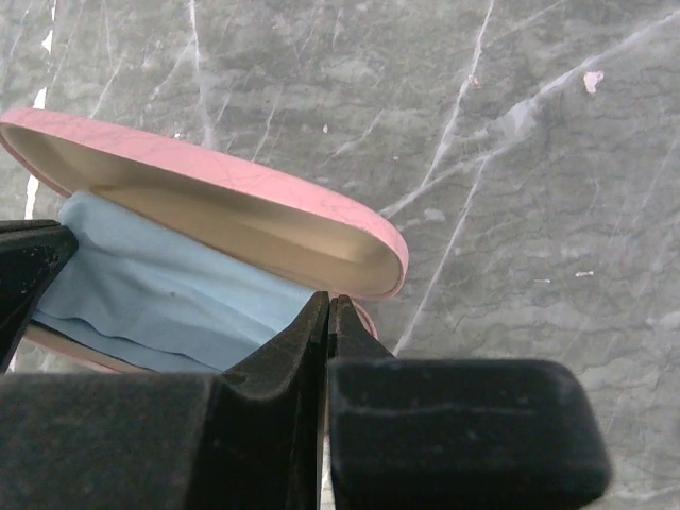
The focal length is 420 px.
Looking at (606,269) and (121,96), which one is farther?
(121,96)

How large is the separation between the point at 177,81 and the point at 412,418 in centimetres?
21.1

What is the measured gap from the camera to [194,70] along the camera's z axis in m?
0.20

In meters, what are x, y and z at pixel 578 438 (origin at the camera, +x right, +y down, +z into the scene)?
(0.018, 0.014, 0.032)

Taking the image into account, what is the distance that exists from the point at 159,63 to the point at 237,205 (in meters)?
0.10

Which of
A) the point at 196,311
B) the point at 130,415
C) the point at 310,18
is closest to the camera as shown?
the point at 130,415

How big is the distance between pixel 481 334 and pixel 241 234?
109mm

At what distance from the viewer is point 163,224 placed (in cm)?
17.5

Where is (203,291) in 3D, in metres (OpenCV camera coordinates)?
(-0.058, 0.016, 0.168)

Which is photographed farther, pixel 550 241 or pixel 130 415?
pixel 550 241

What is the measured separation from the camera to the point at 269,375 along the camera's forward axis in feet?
0.24

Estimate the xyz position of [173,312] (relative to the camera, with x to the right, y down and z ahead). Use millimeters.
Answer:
(-71, 25, 170)

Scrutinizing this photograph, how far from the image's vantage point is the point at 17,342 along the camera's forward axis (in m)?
0.16

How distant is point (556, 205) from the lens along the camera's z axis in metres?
0.18

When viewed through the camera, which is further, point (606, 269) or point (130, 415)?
point (606, 269)

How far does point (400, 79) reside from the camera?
18.6cm

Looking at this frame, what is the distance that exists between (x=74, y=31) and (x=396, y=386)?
0.835ft

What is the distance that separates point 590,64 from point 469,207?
0.259 ft

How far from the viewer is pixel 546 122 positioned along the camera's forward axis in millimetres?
177

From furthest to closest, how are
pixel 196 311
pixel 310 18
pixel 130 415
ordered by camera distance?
pixel 310 18 → pixel 196 311 → pixel 130 415

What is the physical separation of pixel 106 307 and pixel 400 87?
0.16 m

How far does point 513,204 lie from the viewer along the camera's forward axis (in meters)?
0.18

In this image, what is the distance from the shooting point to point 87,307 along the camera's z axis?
17.6cm
